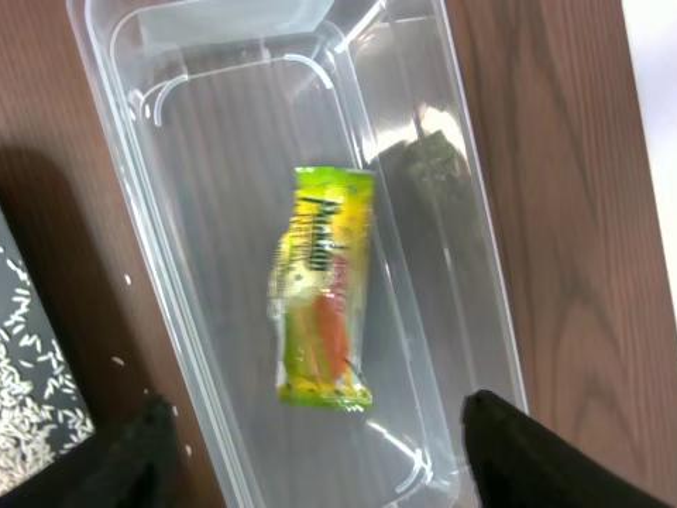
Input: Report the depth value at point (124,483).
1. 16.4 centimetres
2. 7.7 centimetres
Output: 2
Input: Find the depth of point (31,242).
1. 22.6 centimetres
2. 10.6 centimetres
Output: 1
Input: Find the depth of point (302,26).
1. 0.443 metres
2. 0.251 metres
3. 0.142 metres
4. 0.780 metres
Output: 2
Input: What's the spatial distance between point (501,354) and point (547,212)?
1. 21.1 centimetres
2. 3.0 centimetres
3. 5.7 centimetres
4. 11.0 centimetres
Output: 4
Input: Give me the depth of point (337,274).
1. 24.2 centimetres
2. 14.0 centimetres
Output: 1
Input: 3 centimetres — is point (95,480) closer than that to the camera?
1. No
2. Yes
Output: 1
